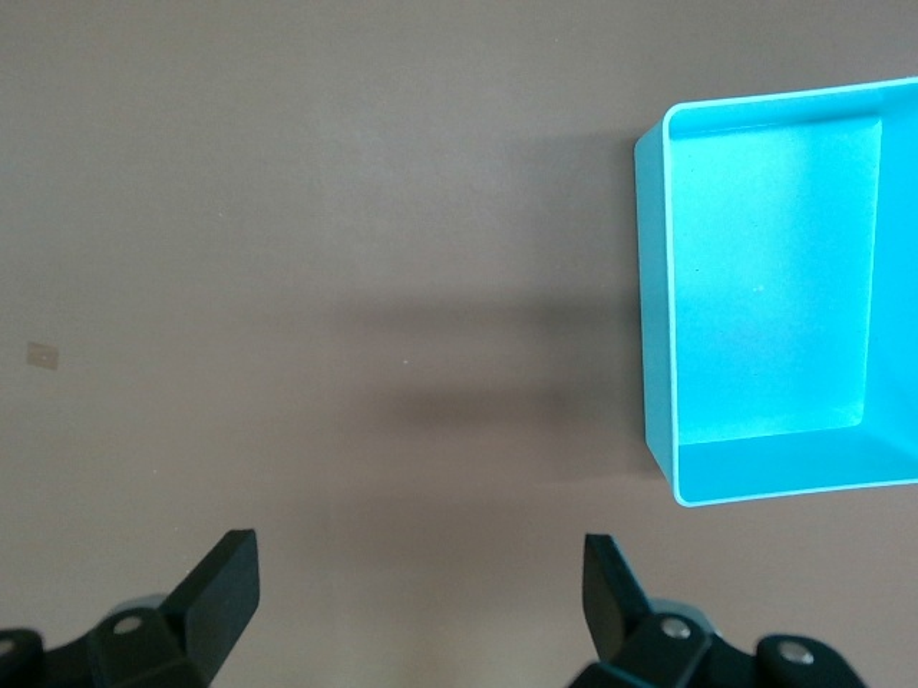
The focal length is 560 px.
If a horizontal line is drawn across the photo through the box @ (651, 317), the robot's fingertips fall below it.
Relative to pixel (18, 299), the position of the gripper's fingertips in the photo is lower.
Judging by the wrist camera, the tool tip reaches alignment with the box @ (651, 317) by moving up.
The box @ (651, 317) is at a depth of 19.1 inches.
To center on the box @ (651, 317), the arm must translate right.
